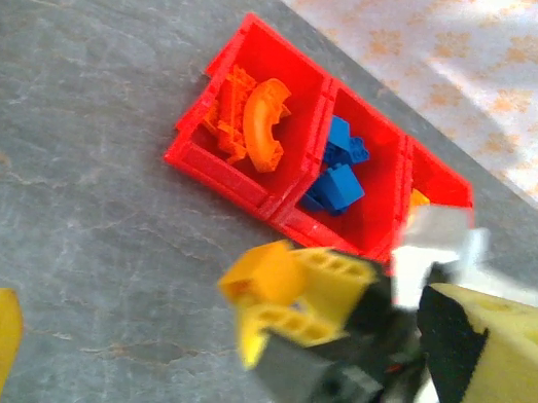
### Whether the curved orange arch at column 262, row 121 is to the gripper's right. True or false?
true

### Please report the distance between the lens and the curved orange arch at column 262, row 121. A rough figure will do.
40 cm

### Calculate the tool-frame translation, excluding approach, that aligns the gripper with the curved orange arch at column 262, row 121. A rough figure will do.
4 cm to the right, 7 cm down

